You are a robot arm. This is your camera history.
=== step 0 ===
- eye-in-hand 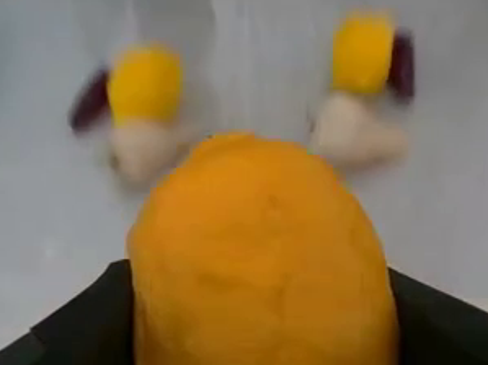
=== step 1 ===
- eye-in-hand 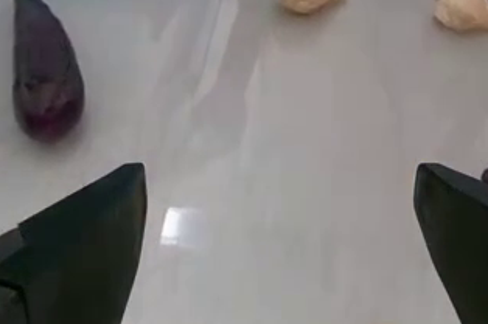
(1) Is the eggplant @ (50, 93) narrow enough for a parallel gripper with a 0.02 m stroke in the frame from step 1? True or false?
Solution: false
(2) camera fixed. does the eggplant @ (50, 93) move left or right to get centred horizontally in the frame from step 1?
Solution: right
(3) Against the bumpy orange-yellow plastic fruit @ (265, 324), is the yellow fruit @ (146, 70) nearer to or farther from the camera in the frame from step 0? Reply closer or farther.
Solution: farther
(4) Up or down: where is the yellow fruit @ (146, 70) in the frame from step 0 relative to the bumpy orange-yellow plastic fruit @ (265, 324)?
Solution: up
